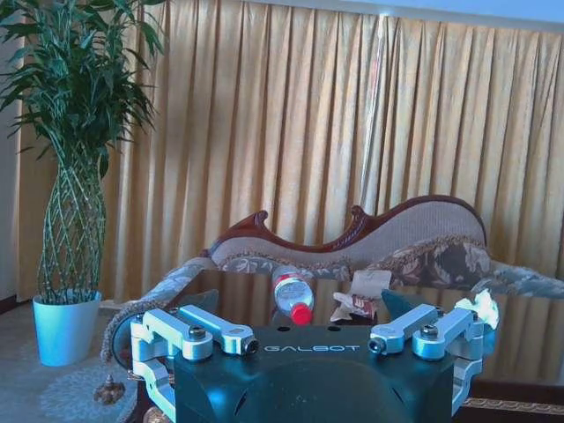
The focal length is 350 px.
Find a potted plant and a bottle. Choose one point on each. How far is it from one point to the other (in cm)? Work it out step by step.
Potted plant: at (79, 92), depth ≈ 172.9 cm
Bottle: at (293, 291), depth ≈ 64.4 cm
Difference in the image plane ≈ 129.3 cm
Depth difference = 172.9 − 64.4 = 108.5 cm
Straight-line distance = √(difference in the image plane² + depth difference²) = √(129.3² + 108.5²) = 168.8 cm
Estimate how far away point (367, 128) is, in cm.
254.8
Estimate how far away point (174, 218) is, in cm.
258.8
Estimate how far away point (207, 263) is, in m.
1.893
